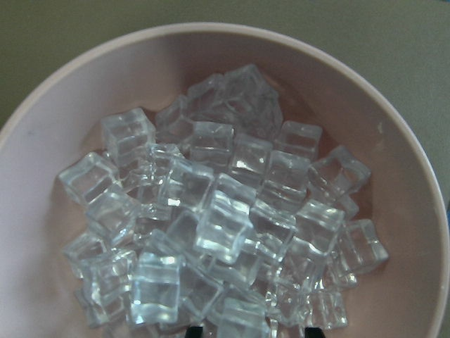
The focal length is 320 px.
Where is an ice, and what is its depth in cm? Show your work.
Location: (85, 179)
Edge pixels: (67, 192), (112, 164)
Size in pixels = √((112 - 67)² + (192 - 164)²) = 53 px
Real size ≈ 2.8 cm
Distance from the camera = focal length · real size / size in pixels = 320 · 2.8 / 53 = 16.9 cm
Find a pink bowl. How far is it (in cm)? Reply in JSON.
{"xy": [143, 68], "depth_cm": 14.8}
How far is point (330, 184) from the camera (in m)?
0.171
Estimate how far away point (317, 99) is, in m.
0.157
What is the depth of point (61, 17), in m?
0.221
